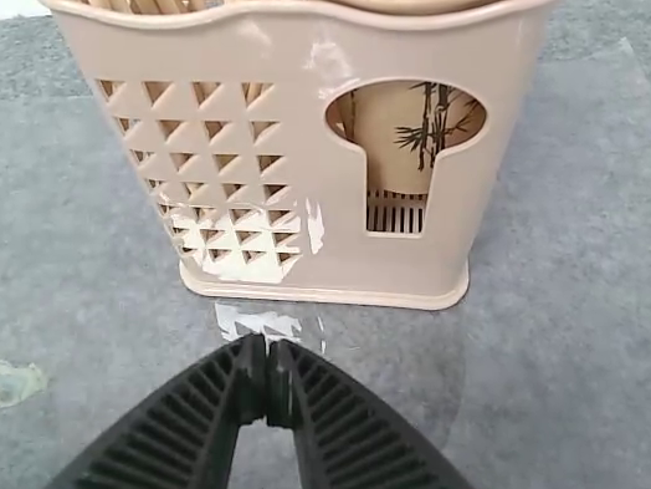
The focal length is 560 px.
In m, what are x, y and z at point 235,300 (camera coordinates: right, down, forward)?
(-0.044, 0.027, 0.273)

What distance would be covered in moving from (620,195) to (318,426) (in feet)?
0.848

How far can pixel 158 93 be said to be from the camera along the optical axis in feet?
0.557

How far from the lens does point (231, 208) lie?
0.215 metres

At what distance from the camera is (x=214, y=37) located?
0.483 ft

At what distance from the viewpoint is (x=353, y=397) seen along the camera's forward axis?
10.5cm

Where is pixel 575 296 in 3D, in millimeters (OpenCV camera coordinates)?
(116, 24, 265)

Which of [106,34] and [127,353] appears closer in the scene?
[106,34]

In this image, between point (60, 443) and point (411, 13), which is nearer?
point (411, 13)

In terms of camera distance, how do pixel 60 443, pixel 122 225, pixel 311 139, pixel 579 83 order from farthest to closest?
pixel 579 83, pixel 122 225, pixel 60 443, pixel 311 139

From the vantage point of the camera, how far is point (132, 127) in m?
0.183

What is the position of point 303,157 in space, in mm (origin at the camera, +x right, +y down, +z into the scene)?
(-7, -29, 186)

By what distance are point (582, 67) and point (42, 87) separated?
0.347 m

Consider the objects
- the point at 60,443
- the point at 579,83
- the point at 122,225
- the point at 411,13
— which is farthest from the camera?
the point at 579,83

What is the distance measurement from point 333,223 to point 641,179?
18.6 centimetres

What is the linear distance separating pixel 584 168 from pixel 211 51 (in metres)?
0.232

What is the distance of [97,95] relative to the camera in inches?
6.81

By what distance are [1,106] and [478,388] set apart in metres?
0.337

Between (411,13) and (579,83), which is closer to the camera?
(411,13)

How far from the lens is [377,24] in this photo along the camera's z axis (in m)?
0.138

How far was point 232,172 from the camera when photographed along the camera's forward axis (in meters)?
0.196

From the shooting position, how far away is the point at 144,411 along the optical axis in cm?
9.8
